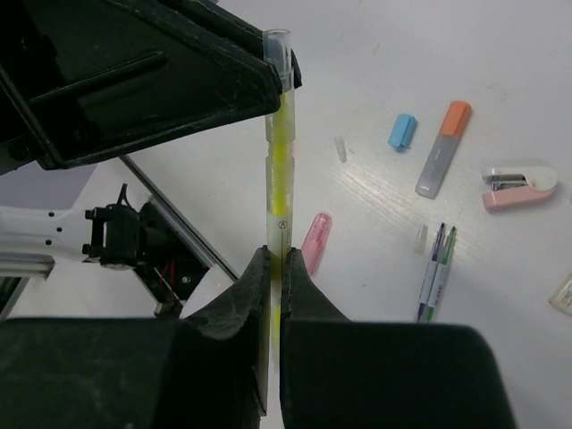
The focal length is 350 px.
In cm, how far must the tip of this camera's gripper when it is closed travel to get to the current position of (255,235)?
37.7

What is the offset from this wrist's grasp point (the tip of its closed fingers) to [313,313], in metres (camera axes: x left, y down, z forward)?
(-0.010, 0.004, -0.069)

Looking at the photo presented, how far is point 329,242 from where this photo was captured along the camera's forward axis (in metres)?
0.463

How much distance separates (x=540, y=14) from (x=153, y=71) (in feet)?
1.539

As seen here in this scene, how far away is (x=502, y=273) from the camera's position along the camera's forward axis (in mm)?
362

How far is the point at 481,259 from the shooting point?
0.374m

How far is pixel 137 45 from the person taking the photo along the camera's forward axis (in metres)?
0.104

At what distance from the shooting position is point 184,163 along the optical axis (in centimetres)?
62.8

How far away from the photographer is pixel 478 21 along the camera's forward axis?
426mm

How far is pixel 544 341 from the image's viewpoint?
1.094 ft

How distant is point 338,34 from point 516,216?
1.165ft

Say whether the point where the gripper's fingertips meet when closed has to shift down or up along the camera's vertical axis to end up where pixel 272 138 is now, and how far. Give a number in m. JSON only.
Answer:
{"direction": "up", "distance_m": 0.044}

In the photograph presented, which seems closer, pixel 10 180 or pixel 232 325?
pixel 232 325

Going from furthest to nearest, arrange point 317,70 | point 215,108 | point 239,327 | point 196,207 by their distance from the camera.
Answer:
point 196,207 > point 317,70 > point 215,108 > point 239,327

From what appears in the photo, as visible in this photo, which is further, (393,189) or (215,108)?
(393,189)

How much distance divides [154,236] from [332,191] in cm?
29.0

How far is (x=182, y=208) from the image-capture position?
0.606m

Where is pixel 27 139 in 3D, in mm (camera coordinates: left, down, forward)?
(93, -25, 121)

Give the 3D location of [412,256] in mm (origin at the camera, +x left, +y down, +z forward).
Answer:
(-138, 52, 408)

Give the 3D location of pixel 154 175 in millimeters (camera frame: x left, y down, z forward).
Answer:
(264, -69, 661)

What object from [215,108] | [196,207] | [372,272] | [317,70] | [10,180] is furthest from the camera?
[10,180]

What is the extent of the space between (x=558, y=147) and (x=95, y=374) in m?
0.448

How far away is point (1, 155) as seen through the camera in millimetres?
115

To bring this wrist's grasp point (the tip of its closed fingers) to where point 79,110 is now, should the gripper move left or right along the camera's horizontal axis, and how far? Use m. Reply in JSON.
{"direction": "left", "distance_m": 0.069}

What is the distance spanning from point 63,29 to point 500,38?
461mm

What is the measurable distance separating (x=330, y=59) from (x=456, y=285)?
360mm

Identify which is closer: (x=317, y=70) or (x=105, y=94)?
(x=105, y=94)
